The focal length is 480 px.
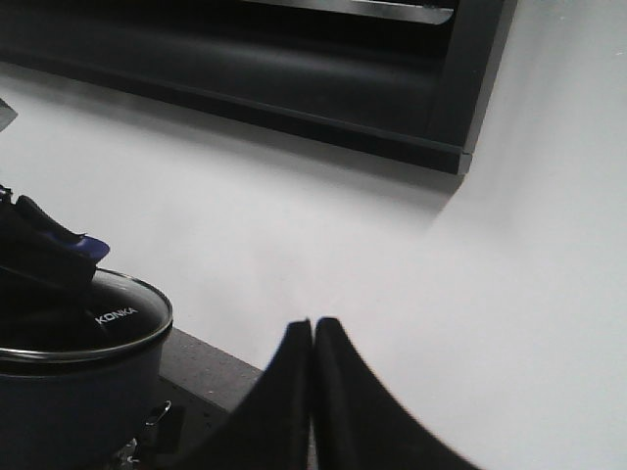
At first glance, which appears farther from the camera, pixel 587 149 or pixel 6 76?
pixel 6 76

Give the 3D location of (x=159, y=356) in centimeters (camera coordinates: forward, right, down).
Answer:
(38.4, -12.6, 10.5)

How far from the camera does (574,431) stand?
47.0 cm

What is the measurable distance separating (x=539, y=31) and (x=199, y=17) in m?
0.362

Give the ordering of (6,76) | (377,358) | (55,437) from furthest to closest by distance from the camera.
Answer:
(6,76) > (377,358) > (55,437)

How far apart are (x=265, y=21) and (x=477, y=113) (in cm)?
25.2

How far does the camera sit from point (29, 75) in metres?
0.756

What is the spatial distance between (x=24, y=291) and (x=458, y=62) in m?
0.386

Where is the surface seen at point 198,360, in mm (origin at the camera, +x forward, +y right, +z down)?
(603, -149, 170)

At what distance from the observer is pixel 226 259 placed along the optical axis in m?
0.629

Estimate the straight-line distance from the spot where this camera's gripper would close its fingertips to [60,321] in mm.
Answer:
290

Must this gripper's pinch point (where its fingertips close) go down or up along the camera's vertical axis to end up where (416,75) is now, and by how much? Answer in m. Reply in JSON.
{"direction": "up", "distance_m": 0.175}

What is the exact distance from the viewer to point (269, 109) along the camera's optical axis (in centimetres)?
49.6

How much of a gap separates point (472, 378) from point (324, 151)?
0.963 ft

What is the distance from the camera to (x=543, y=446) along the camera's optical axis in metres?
0.484

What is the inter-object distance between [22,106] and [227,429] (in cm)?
86.8

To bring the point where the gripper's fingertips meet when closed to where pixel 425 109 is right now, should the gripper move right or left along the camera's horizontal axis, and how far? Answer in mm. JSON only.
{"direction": "right", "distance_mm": 99}

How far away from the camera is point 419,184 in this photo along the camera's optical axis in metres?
0.506

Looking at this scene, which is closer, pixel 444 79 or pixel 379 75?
pixel 444 79

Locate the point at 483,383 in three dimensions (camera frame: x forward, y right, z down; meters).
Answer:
(0.503, 0.173, 0.165)

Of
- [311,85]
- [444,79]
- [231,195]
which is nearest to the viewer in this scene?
[444,79]

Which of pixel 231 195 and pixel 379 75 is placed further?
pixel 231 195

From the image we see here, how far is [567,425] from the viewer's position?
1.549 feet

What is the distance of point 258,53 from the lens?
526 mm

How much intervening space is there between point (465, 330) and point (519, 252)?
3.91 inches

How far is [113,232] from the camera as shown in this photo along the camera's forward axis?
71.7cm

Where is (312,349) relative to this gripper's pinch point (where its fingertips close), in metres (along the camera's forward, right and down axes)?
(-0.022, -0.002, -0.007)
